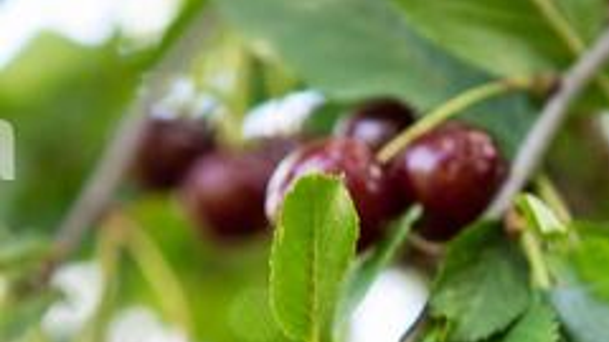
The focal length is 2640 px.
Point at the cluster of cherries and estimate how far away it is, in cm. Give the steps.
Position in the image: (346, 155)
Edge pixels: (135, 171), (506, 173)
Span in the image = sqrt((506 - 135)**2 + (173 - 171)**2) = 371 px
Actual span ~ 6.8 cm
Depth = focal length * actual span / span in the image = 2640 * 6.8 / 371 = 48.4 cm
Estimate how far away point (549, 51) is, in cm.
53.3
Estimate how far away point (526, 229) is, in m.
0.462
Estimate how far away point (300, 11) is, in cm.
57.2
